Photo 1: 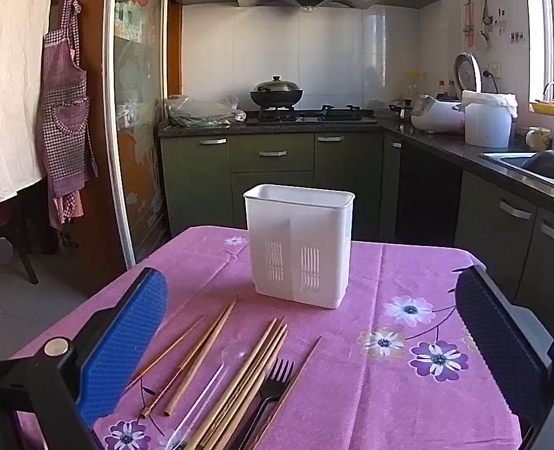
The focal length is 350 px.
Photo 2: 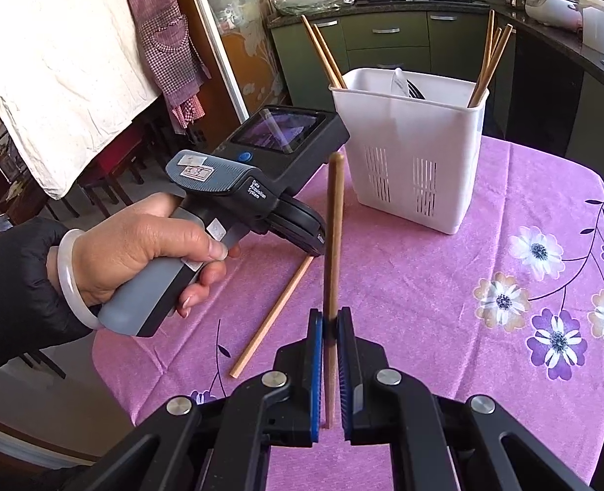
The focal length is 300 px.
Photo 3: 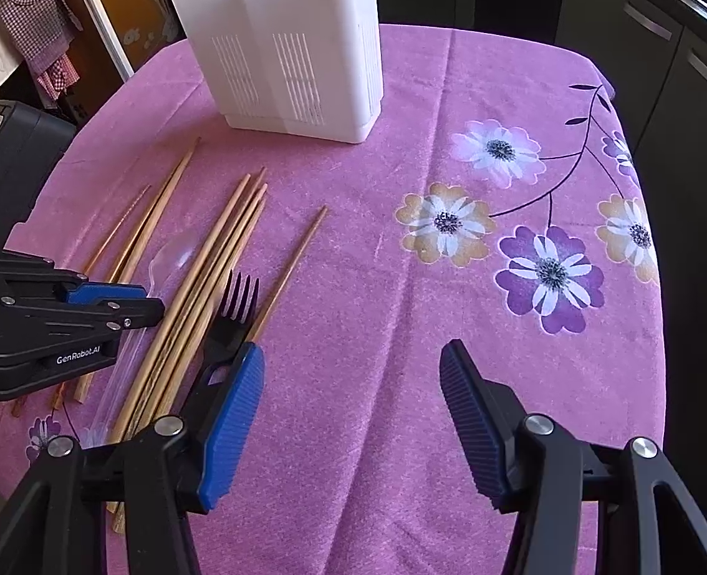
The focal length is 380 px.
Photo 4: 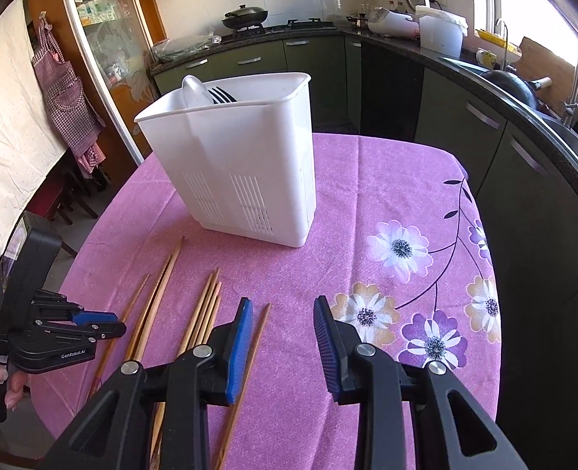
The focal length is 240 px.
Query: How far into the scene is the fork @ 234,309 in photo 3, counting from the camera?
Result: Approximately 0.22 meters
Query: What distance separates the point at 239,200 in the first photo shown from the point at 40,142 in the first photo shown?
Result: Approximately 1.16 meters
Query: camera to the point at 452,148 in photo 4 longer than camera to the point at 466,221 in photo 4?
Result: Yes
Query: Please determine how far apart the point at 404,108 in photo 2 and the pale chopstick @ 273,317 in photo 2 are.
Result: Approximately 0.23 meters
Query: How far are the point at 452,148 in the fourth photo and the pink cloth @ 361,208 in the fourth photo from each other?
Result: Approximately 0.63 meters
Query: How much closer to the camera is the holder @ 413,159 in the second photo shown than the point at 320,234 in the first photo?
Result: 0.19 meters
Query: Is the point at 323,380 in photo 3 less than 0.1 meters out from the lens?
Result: No
